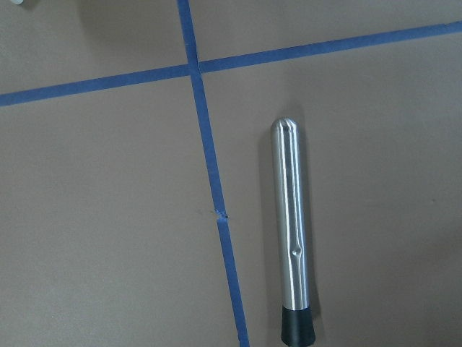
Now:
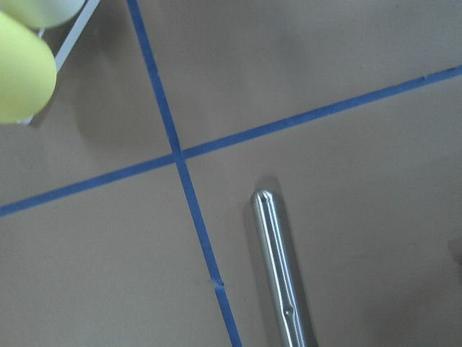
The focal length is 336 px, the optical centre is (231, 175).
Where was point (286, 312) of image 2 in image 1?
[293, 253]
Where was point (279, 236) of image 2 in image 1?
[297, 171]
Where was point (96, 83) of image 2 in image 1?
out of view
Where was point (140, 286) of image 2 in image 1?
[135, 209]
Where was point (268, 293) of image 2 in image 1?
[273, 233]
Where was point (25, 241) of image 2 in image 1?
[7, 143]
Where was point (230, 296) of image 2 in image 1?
[233, 231]
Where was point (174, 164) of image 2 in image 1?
[188, 77]
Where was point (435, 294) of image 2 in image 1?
[444, 253]
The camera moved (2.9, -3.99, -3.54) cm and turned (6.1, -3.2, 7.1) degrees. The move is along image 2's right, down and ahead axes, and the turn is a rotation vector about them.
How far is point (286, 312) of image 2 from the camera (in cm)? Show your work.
In image 1: (293, 253)
Lens distortion: small
With the camera's turn undone = (293, 253) rotated by (-6.1, 3.2, -7.1) degrees = (327, 283)
Parallax in x = 327 − 286 = 41 px
Pixels from centre = 327 − 231 = 96 px
Depth = (focal length × move right − pixels from centre × move ahead) ÷ parallax = (336 × 2.9 − 96 × (-3.54)) ÷ 41 = (974.4 − (-339.84)) ÷ 41 = 1314.24 ÷ 41 = 32.1 cm
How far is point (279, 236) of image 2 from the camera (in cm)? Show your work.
In image 1: (297, 171)
Lens distortion: small
With the camera's turn undone = (297, 171) rotated by (-6.1, 3.2, -7.1) degrees = (318, 198)
Parallax in x = 318 − 279 = 39 px
Pixels from centre = 318 − 231 = 87 px
Depth = (focal length × move right − pixels from centre × move ahead) ÷ parallax = (336 × 2.9 − 87 × (-3.54)) ÷ 39 = (974.4 − (-307.98)) ÷ 39 = 1282.38 ÷ 39 = 32.9 cm
